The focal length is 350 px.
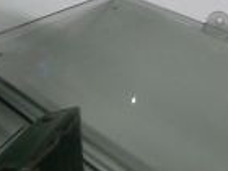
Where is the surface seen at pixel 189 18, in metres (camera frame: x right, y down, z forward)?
(0.053, -0.046, 0.243)

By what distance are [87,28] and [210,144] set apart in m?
0.132

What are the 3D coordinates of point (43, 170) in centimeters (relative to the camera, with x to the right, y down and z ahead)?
(-1.5, 1.8, 7.7)

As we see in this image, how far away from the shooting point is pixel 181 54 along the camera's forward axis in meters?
0.222

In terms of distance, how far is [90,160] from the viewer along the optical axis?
0.134 meters

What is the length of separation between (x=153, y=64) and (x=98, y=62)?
0.122 feet

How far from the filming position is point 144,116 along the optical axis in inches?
7.78

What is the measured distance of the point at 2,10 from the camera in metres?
0.306

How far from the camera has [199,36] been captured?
22.9cm

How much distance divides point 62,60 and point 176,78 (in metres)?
0.080

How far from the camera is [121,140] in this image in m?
0.190

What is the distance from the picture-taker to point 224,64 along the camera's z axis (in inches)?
8.18

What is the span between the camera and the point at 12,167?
73 mm

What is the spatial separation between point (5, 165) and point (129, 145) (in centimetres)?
11.7

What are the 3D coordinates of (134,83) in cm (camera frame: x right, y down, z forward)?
(1.3, -0.1, 21.6)

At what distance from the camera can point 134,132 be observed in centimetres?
19.2

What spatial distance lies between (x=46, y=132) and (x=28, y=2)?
23.7 centimetres

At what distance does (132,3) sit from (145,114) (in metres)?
0.105
